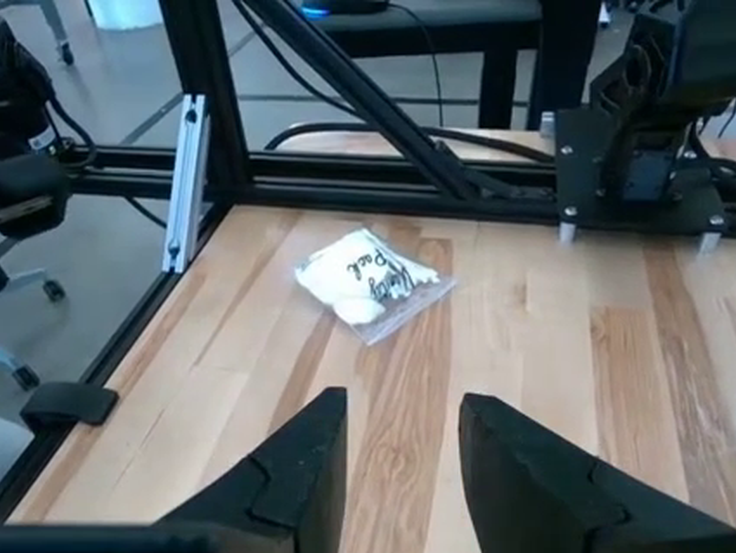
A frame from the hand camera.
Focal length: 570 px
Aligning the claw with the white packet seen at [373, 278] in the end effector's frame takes 0.005m to the right and 0.065m down.
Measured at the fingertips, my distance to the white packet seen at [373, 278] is 0.307m.
